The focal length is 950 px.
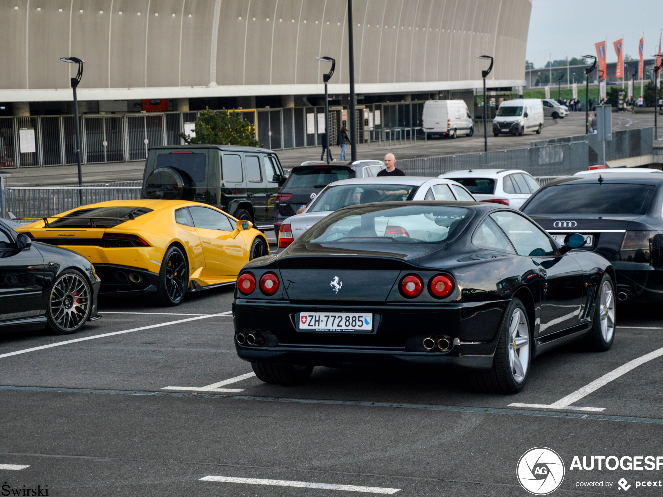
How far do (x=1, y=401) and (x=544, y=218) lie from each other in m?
5.76

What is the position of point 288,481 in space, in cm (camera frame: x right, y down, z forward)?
(-21, 114, 463)

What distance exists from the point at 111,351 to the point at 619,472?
5.08 meters

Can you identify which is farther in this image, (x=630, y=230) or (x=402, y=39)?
(x=402, y=39)

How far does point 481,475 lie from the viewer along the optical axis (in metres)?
4.69

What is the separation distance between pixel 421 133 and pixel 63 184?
1567 inches

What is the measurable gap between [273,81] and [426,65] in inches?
708

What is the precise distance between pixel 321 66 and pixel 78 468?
175 ft

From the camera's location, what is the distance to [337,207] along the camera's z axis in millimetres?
12424

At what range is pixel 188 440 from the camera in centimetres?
540

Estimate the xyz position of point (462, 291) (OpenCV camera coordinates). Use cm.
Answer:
(83, 27, 601)

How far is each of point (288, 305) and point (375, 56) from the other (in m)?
57.4

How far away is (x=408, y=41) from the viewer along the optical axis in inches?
2574

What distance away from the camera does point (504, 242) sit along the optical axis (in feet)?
22.6

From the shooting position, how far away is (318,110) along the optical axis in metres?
59.8

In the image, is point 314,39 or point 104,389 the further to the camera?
point 314,39

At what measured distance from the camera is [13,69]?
4083 cm

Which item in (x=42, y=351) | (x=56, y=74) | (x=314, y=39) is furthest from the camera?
(x=314, y=39)

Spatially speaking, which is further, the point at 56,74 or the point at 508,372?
the point at 56,74

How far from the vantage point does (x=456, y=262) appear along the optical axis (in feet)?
20.1

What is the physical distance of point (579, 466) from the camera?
4836mm

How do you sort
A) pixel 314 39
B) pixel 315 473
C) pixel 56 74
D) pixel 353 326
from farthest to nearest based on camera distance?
pixel 314 39 → pixel 56 74 → pixel 353 326 → pixel 315 473

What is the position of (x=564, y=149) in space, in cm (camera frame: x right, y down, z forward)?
(857, -364, 3495)
